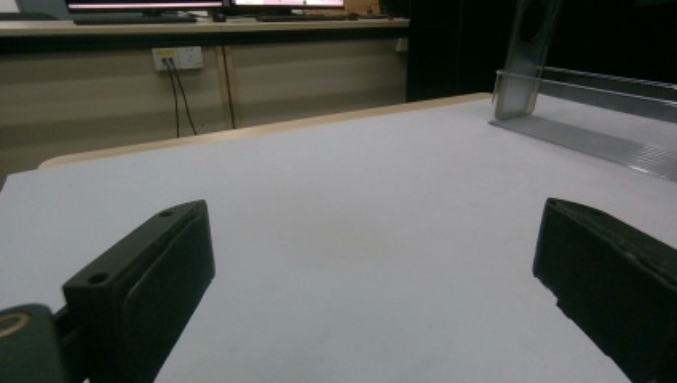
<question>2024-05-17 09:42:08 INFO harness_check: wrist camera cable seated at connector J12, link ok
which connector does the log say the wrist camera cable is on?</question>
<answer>The log says it's on connector J12.</answer>
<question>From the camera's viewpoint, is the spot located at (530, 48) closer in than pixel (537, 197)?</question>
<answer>no</answer>
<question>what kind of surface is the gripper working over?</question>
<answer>It's over a table with a plain white top.</answer>
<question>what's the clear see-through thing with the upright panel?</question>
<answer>It looks like a clear plastic stand or rack.</answer>
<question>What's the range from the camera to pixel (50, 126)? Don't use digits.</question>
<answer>one hundred seventeen centimetres</answer>
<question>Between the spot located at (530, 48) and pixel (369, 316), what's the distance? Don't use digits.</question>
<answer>forty-four centimetres</answer>
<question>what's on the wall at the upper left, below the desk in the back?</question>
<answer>a power outlet with cables plugged in</answer>
